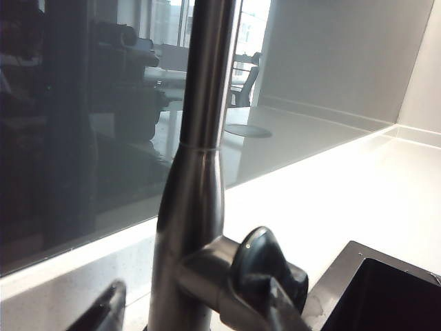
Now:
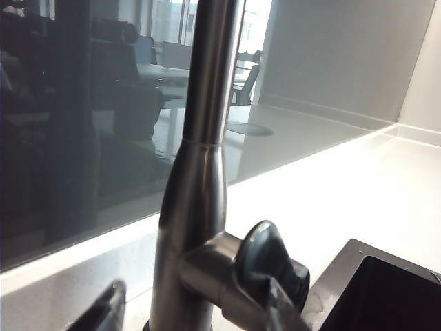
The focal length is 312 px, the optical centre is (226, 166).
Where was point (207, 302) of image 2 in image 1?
[206, 307]
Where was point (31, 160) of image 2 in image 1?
[27, 165]
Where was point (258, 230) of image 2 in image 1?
[254, 236]
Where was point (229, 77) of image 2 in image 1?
[226, 81]
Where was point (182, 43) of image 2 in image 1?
[182, 45]
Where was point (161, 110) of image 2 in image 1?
[161, 113]
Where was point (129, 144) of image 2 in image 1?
[127, 148]
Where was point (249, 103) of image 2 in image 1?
[248, 104]
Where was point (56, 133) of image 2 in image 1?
[53, 137]
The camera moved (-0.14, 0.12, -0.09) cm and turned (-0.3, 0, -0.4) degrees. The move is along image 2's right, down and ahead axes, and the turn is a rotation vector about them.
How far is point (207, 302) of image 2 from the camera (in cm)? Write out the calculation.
Same point in image 1: (206, 307)
Lens distortion: small
With the camera's turn undone = (206, 307) rotated by (0.3, 0, 0.4) degrees = (205, 305)
Parallax in y = 305 - 302 = 3 px, too small to triangulate
Depth ≈ 18.3 cm
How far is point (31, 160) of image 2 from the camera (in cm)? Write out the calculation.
Same point in image 1: (27, 165)
Lens distortion: small
With the camera's turn undone = (27, 165) rotated by (0.3, 0, 0.4) degrees = (27, 162)
Parallax in x = 27 - 31 = -4 px, too small to triangulate
Depth ≈ 18.1 cm
